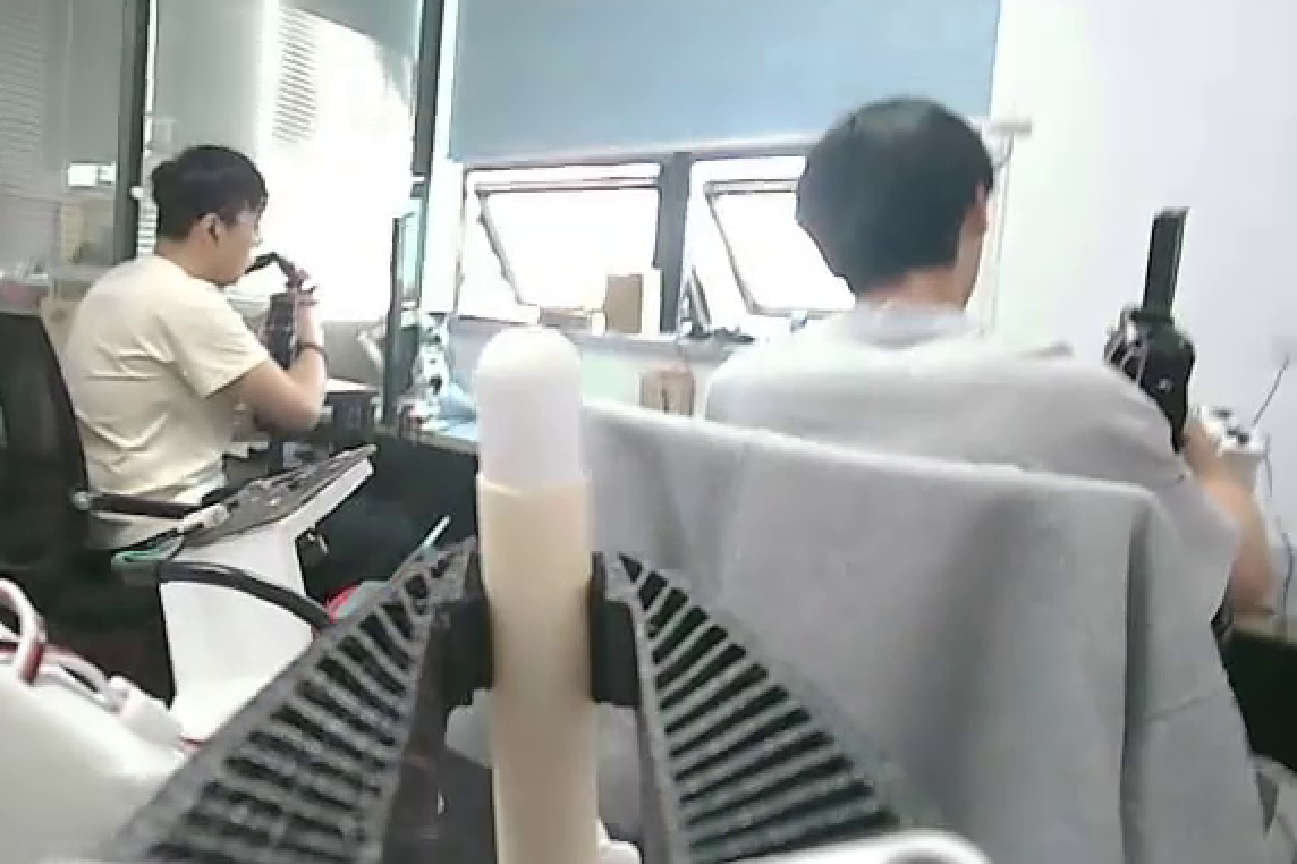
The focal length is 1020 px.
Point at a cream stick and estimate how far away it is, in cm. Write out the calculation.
Location: (533, 545)
Edge pixels: (494, 642), (585, 638)
Apparent size = √((585 − 494)² + (642 − 638)²) = 91 px
Real size ≈ 1.2 cm
Depth = focal length × real size / apparent size = 1020 × 1.2 / 91 = 13.5 cm
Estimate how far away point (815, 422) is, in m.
0.905
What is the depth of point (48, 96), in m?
3.071
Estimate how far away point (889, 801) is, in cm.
8.6
